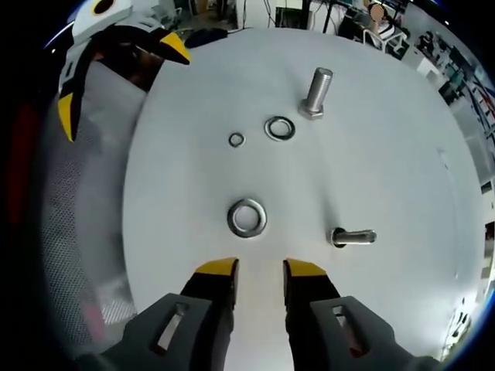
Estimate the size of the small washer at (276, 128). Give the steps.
Real size: about 3.4 cm
Edge pixels: (264, 128), (295, 128)
Size in pixels = 295 - 264 = 31 px
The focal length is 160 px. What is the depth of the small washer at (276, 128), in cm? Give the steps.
Depth = focal length * real size / size in pixels = 160 * 3.4 / 31 = 17.5 cm
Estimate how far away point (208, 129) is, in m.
0.180
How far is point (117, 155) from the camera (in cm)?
18.7
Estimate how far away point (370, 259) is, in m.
0.129
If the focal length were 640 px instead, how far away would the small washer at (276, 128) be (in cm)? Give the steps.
Depth = focal length * real size / size in pixels = 640 * 3.4 / 31 = 70.2 cm
